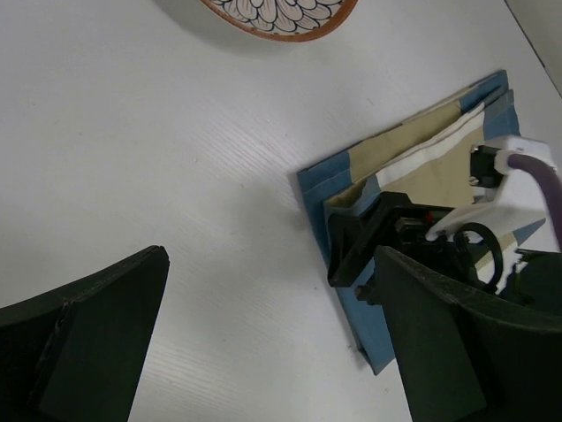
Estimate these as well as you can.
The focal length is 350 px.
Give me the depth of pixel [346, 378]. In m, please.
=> 0.394 m
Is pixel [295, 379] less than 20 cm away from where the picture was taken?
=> No
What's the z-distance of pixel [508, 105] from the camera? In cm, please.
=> 48.7 cm
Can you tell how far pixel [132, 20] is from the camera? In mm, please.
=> 282 mm
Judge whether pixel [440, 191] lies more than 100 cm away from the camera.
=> No
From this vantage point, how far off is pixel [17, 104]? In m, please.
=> 0.252 m
